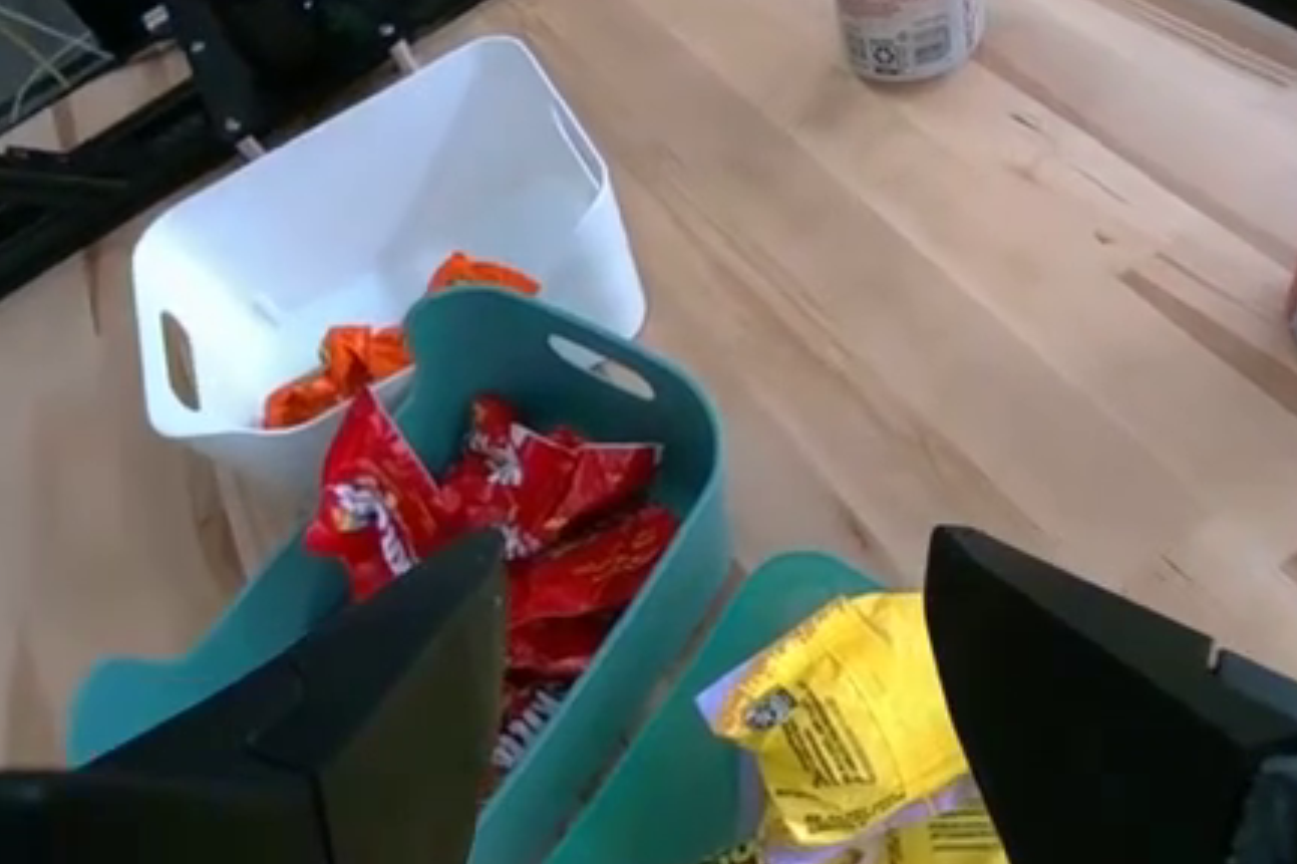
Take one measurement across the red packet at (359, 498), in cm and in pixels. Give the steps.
Actual size: about 4.9 cm
Edge pixels: (306, 539), (414, 457)
Apparent size = sqrt((414 - 306)^2 + (539 - 457)^2) = 136 px
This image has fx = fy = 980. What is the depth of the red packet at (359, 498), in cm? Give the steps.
Depth = focal length * actual size / apparent size = 980 * 4.9 / 136 = 35.3 cm
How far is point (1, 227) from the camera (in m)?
0.593
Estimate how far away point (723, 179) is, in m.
0.457
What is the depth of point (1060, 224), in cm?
38.9
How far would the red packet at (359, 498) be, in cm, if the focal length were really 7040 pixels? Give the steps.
Depth = focal length * actual size / apparent size = 7040 * 4.9 / 136 = 253.6 cm
